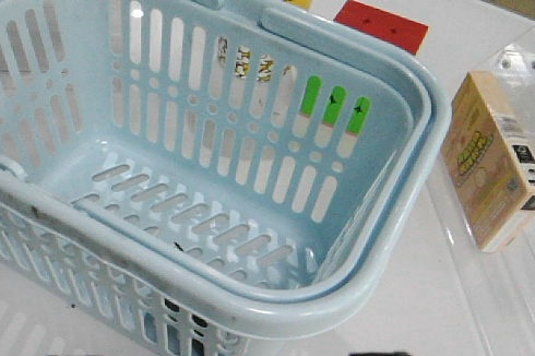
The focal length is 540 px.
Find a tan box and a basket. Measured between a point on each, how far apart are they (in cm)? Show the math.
Tan box: at (500, 182), depth ~ 46.5 cm
Basket: at (204, 168), depth ~ 49.5 cm
Difference across the image ~ 25.5 cm
Depth difference = 49.5 - 46.5 = 3.0 cm
Total distance = sqrt(difference across the image**2 + depth difference**2) = sqrt(25.5**2 + 3.0**2) = 25.7 cm
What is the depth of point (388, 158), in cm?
35.9
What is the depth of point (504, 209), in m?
0.458
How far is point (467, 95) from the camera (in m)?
0.518
